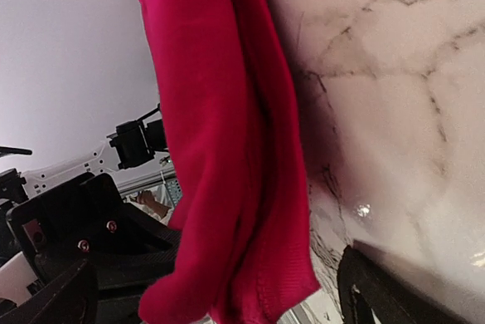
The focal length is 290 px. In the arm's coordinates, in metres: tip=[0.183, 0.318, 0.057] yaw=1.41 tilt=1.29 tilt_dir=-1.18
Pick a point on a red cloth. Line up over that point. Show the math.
Red cloth: at (242, 271)
Spot straight below the gripper: (334, 228)
Offset right in the image ≈ 0.002 m
Offset up in the image ≈ 0.011 m, ignoring height (the point only appears below the landing spot because of the viewpoint)
Image right, in the arm's axes = (cos(yaw), sin(yaw)) = (cos(1.41), sin(1.41)) = (0.160, 0.987)
Image up, in the arm's axes = (-sin(yaw), cos(yaw)) = (-0.987, 0.160)
Move = offset right × image right + offset up × image up = 0.002 × (0.160, 0.987) + 0.011 × (-0.987, 0.160) = (-0.011, 0.004) m
Target = tip + move = (0.183, 0.318) + (-0.011, 0.004) = (0.172, 0.322) m
Length of the move = √((-0.011)² + 0.004²) = 0.012 m
Lined up before moving (within 0.02 m)? 0.012 < 0.02, so yes
